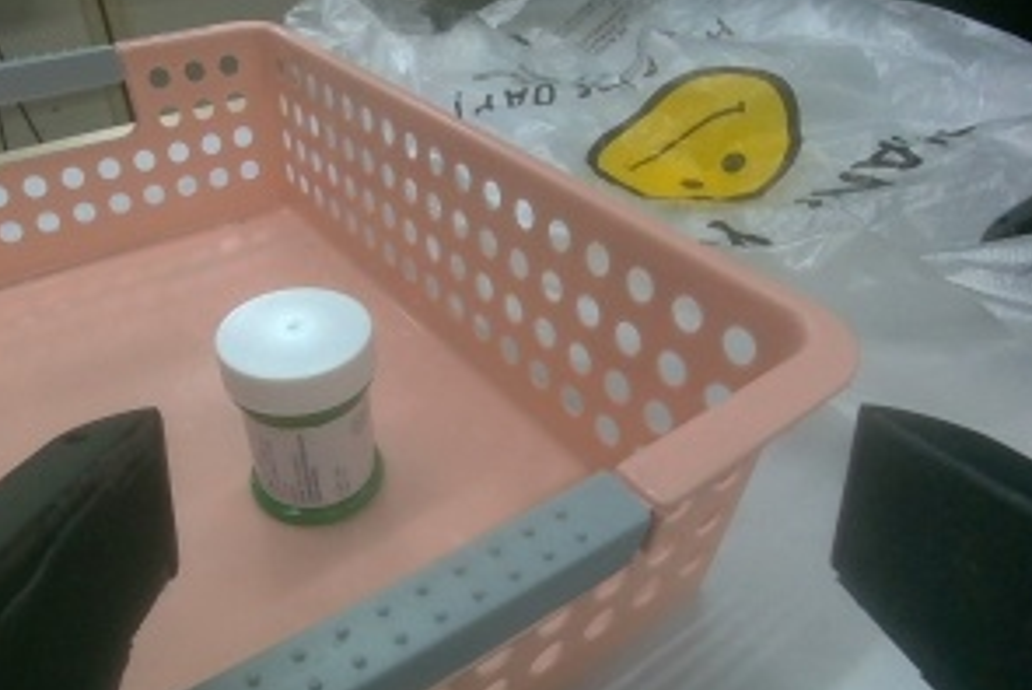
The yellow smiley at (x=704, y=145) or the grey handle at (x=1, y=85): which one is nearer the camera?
grey handle
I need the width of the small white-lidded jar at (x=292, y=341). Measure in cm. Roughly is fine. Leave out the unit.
3
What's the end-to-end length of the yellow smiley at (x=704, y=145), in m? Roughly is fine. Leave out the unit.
0.10
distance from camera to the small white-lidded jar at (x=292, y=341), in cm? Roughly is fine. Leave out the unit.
19
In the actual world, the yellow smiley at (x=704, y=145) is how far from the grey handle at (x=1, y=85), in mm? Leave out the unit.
311
